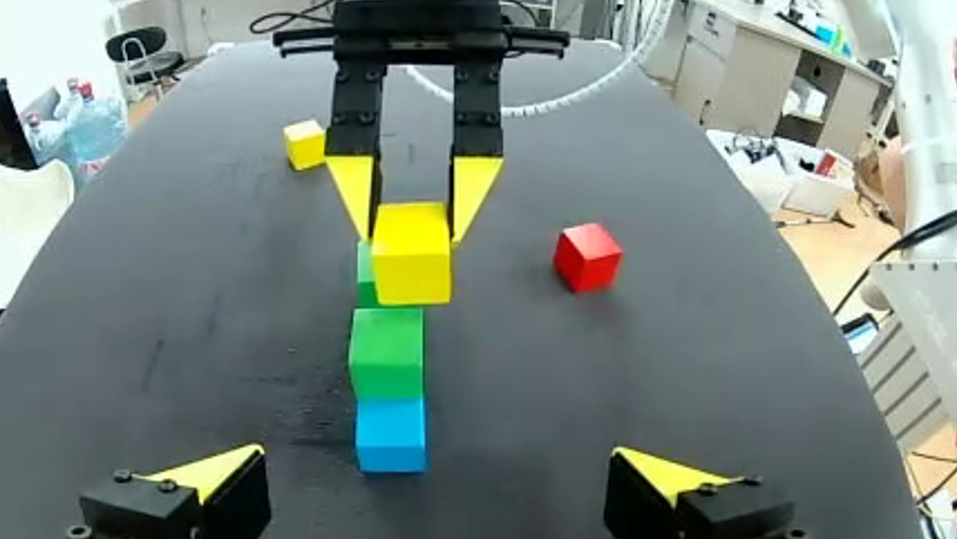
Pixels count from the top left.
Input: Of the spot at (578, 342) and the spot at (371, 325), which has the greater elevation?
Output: The spot at (371, 325).
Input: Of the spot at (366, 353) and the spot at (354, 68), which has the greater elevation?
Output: The spot at (354, 68).
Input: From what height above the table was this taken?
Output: Approx. 21.9 cm.
